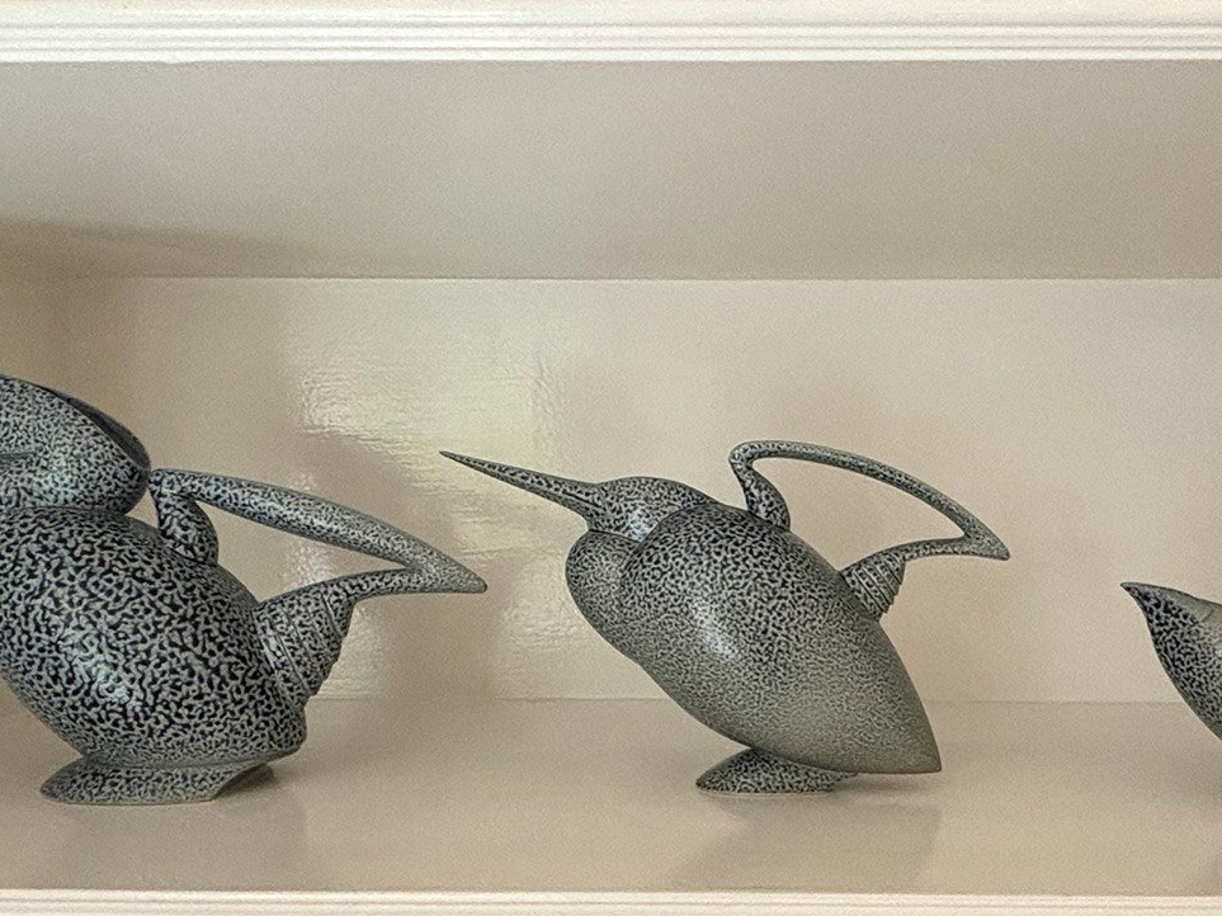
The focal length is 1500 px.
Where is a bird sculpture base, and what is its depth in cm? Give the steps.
Pixel: (142, 783)
Edges: (38, 788), (267, 769)
Span in the image = √((267 - 38)² + (788 - 769)²) = 230 px
Real span ≈ 8.0 cm
Distance = focal length · real span / span in the image = 1500 · 8.0 / 230 = 52.2 cm
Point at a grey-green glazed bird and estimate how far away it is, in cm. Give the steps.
Pixel: (758, 617)
Edges: (451, 457), (940, 754)
Span in the image = √((940 - 451)² + (754 - 457)²) = 572 px
Real span ≈ 19.7 cm
Distance = focal length · real span / span in the image = 1500 · 19.7 / 572 = 51.7 cm
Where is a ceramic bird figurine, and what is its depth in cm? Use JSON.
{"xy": [133, 589], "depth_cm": 49.8}
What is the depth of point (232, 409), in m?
0.712
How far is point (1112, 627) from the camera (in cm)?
72.5
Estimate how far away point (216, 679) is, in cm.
50.5
